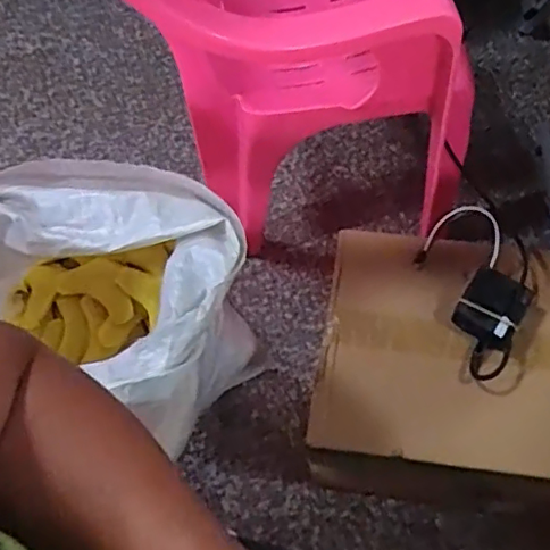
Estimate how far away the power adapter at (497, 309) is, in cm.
78.7
